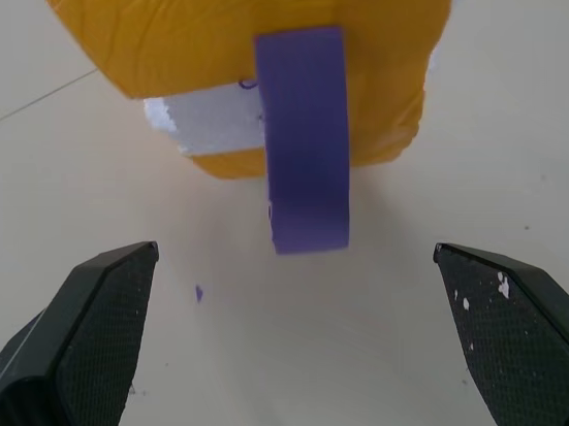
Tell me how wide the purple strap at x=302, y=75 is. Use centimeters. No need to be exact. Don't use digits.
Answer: two centimetres
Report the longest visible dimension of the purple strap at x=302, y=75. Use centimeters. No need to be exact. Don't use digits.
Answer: six centimetres
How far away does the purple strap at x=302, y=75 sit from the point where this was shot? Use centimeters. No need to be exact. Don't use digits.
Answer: nine centimetres
